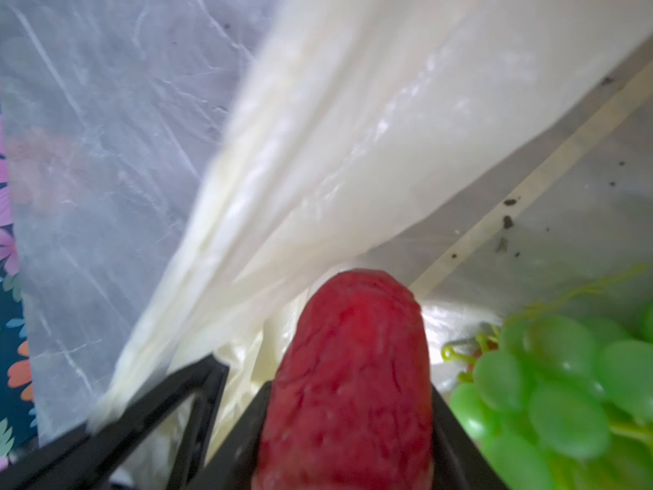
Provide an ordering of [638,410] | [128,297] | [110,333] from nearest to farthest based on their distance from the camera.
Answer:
[638,410]
[128,297]
[110,333]

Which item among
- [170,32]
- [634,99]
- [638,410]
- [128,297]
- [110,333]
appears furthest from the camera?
[110,333]

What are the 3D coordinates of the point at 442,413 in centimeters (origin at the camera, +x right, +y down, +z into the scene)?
(3.3, 4.5, 7.8)

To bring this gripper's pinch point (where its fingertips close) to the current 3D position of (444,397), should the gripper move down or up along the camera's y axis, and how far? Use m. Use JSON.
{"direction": "down", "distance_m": 0.024}

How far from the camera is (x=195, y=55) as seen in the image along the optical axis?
0.174 meters

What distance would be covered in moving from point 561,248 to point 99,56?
317 mm

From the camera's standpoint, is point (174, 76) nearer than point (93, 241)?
Yes

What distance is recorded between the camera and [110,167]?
227mm

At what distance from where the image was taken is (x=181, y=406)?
0.119 meters

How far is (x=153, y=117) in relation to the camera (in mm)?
198

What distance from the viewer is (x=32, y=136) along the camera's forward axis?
270mm

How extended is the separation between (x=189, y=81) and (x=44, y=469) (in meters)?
0.185

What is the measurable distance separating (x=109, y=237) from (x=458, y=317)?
0.271 meters

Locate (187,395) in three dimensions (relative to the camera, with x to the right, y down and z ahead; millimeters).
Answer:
(-57, 58, 119)

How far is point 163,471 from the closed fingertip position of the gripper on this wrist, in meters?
0.082

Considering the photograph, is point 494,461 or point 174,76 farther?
point 174,76

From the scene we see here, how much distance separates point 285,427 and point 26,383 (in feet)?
1.736

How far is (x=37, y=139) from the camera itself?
0.874 feet

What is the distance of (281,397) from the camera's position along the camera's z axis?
0.075 m

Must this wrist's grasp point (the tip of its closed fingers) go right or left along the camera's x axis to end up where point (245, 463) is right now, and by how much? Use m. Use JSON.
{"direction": "left", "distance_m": 0.025}

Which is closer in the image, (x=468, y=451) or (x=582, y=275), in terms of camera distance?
(x=468, y=451)

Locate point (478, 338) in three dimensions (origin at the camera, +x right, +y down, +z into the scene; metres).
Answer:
(0.072, 0.041, 0.126)

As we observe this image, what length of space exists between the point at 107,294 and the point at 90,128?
0.427 ft

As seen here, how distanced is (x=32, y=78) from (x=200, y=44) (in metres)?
0.202

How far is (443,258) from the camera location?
5.00 inches

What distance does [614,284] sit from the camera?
0.332ft

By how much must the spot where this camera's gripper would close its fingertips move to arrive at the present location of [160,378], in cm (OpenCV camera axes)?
(-7.1, 0.2, 2.0)
